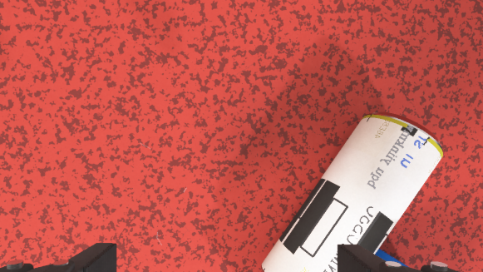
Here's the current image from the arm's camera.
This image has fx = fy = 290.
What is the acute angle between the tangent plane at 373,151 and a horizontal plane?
Approx. 46 degrees

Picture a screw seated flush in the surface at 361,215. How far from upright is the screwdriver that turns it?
Approx. 15 degrees

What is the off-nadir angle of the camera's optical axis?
Approx. 8 degrees

